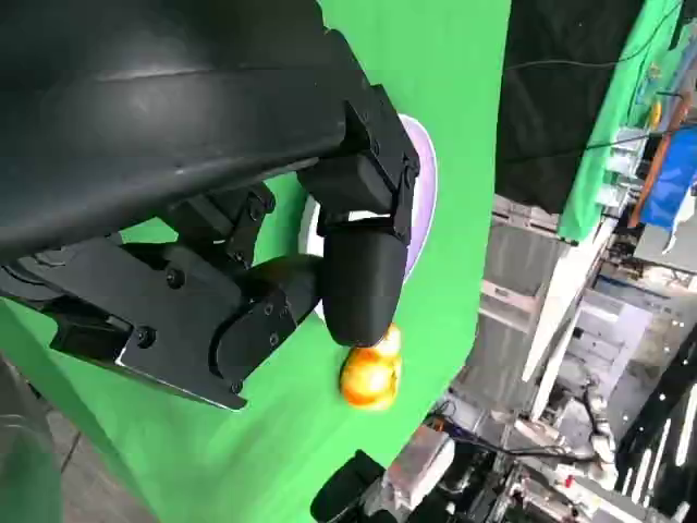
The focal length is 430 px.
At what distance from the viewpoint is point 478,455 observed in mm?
2730

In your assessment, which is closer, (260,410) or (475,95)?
(260,410)

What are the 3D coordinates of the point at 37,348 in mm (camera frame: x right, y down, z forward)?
(-165, 44, 221)

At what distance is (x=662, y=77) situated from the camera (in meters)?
1.096

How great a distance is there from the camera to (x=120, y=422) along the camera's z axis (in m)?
0.273

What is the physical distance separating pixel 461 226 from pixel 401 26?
1.058ft

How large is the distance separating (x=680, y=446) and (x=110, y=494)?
4.676 meters

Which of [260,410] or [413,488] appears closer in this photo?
[260,410]

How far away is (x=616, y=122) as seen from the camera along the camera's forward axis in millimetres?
910

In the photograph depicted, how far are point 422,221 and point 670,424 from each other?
4839 millimetres

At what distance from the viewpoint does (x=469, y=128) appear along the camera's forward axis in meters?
0.535

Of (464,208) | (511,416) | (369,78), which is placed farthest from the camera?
(511,416)

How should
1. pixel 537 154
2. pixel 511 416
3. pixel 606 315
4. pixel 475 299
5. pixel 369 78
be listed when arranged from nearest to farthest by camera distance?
pixel 369 78 < pixel 475 299 < pixel 537 154 < pixel 511 416 < pixel 606 315

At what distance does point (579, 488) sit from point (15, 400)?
277.4 cm

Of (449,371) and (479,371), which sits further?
(479,371)

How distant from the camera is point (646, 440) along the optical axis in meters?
4.065

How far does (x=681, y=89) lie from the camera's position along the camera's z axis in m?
1.276

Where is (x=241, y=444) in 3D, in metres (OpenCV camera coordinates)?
(-0.101, 0.162, 0.381)

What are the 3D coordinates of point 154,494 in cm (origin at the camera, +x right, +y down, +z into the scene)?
(-14.9, 17.3, 31.7)

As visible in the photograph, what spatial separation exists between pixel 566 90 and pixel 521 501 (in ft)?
8.857

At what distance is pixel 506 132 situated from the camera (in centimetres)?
106.1

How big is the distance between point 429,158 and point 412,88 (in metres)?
0.067

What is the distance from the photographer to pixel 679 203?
997 mm
